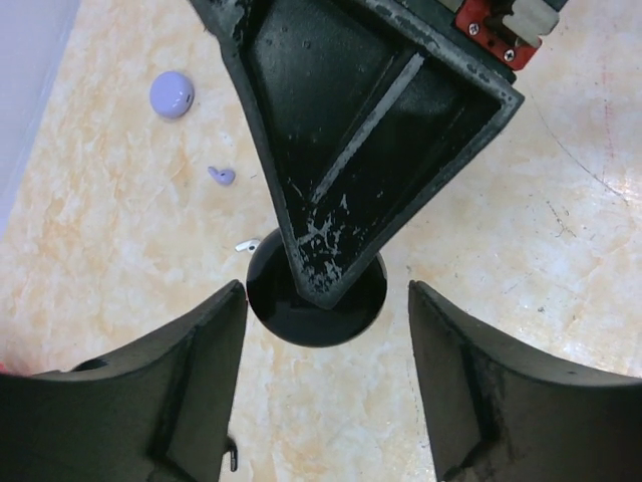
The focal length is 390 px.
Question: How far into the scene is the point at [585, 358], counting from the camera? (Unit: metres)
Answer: It's roughly 0.276 m from the lens.

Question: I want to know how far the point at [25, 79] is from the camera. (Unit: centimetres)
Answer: Its depth is about 49.1 cm.

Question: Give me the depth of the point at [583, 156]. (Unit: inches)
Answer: 11.3 in from the camera.

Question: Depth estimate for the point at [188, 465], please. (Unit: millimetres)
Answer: Estimated at 88 mm.

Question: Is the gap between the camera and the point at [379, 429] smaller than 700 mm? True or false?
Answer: true

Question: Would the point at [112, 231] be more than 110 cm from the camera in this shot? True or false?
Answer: false

